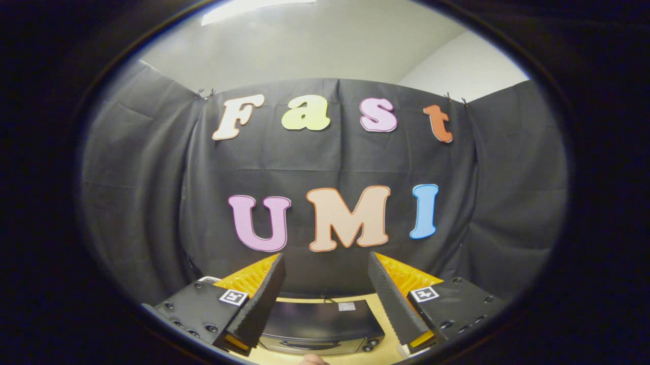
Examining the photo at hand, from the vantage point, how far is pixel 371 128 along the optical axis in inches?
28.45

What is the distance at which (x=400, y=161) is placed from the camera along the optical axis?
72.3 centimetres

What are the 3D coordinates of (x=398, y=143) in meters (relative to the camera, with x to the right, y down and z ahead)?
(0.339, -0.252, 0.727)

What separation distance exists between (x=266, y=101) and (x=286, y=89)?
0.423ft

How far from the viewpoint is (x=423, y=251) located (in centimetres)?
73.2

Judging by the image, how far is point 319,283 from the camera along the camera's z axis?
0.67 metres

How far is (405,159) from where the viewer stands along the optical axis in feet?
2.38

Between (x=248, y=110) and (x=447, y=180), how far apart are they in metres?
1.14

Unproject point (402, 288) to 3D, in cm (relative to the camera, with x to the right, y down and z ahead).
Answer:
(4.5, 7.0, 7.7)

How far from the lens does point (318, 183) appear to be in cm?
68.0

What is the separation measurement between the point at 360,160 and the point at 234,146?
1.935 feet

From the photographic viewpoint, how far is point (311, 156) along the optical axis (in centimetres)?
68.8

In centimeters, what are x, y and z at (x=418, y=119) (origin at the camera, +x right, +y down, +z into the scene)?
(50.0, -44.2, 75.1)

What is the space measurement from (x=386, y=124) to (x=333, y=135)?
0.934 ft

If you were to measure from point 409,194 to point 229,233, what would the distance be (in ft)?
2.86

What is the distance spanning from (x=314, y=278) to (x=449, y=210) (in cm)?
81.6

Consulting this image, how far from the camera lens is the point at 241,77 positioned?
123.2cm

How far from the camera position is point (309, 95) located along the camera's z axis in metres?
0.71
